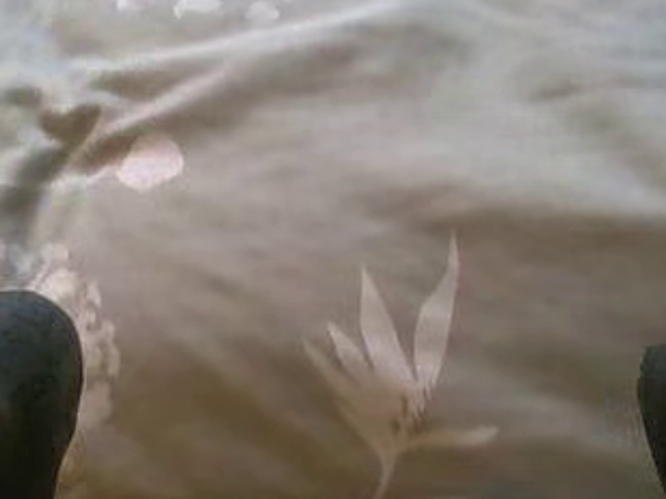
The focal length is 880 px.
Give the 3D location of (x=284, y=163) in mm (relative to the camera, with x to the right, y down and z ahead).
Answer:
(-15, -26, 266)

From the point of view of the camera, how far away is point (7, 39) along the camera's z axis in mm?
300

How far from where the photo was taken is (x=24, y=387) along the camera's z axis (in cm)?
8.2

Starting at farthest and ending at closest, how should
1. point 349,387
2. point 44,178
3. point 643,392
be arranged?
point 44,178 → point 349,387 → point 643,392

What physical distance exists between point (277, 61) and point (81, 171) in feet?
0.23

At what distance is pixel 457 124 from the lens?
26.4 centimetres

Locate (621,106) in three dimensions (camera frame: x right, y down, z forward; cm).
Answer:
(8.3, -4.1, 25.9)

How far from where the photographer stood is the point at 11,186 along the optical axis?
27.5 centimetres

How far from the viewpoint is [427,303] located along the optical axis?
249 mm

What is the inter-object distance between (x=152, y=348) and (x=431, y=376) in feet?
0.27

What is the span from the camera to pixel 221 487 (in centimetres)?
25.8

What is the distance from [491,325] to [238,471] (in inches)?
3.39

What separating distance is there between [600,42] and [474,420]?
0.394ft

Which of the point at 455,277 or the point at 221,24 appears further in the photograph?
the point at 221,24

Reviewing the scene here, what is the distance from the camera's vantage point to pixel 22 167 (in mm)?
278

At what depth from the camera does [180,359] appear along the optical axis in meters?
0.25

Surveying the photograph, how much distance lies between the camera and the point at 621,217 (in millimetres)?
246

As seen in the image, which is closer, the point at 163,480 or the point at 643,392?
the point at 643,392

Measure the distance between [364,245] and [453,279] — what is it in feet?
0.09

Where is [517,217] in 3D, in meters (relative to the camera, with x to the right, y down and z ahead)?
(0.052, -0.009, 0.251)

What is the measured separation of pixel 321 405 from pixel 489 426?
4.8 cm

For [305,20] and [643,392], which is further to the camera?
[305,20]

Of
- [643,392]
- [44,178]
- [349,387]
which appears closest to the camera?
[643,392]
